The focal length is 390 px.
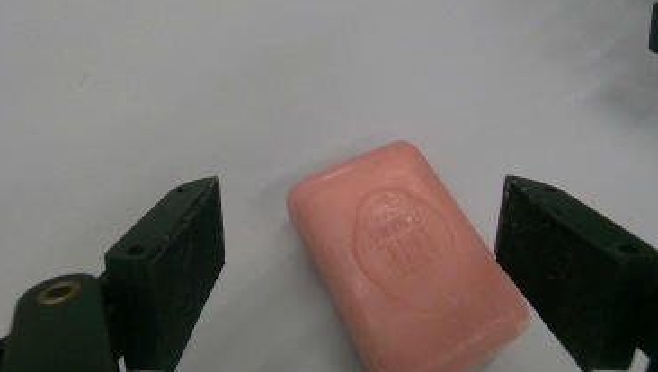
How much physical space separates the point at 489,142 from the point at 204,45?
148mm

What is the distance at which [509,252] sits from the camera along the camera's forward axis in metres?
0.094

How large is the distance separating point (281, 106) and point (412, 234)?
0.090 m

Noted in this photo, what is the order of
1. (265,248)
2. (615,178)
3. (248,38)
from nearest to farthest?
1. (265,248)
2. (615,178)
3. (248,38)

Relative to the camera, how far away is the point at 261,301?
144 mm

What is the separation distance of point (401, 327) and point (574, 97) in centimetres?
15.3

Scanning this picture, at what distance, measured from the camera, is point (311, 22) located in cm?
20.7

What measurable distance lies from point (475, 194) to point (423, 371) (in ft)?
0.267

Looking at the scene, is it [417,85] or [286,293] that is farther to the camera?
[417,85]

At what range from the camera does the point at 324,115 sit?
0.181 m

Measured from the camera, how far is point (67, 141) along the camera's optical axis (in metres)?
0.168

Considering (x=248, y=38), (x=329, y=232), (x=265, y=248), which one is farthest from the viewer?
(x=248, y=38)

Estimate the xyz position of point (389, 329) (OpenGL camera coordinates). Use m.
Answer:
(0.018, -0.042, -0.116)

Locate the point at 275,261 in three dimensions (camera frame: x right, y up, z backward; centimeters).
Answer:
(-2.1, -2.9, -15.1)

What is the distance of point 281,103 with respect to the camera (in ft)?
0.600

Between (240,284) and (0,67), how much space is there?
0.162m

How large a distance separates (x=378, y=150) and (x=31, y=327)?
4.49 inches

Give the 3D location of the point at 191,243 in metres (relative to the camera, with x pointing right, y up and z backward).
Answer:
(-0.028, -0.012, -0.078)

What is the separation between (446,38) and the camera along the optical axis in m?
0.207

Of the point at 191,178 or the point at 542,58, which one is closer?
the point at 191,178

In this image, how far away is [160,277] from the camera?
6.7 centimetres

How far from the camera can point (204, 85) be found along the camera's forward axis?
0.185m
